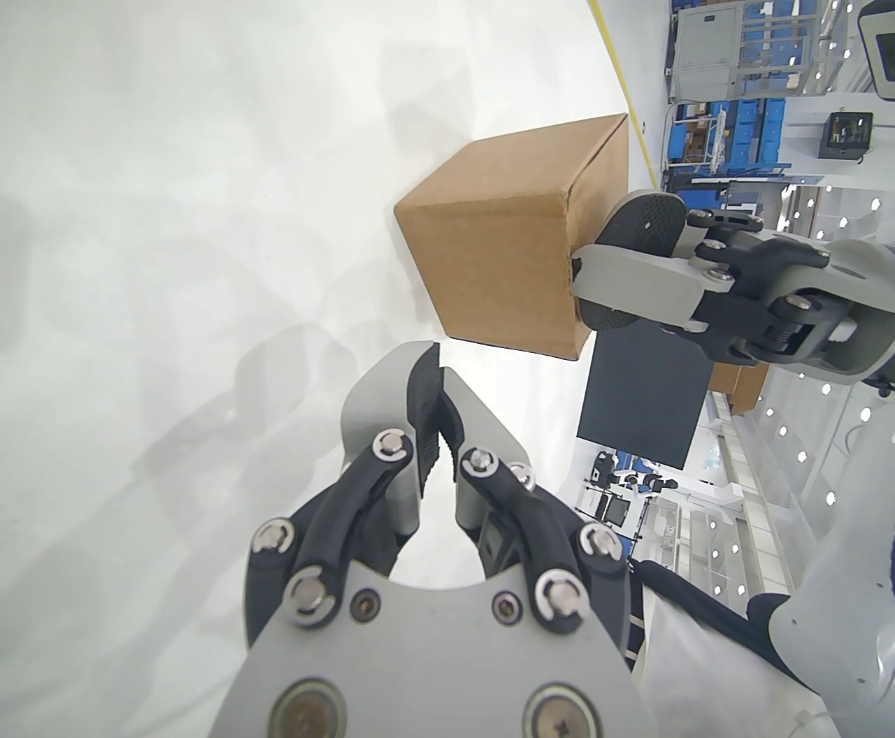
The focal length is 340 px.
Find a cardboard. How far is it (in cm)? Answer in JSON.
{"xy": [495, 226], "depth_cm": 13.2}
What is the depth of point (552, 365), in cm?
40.0
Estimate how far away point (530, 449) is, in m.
0.400
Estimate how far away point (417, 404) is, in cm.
9.4
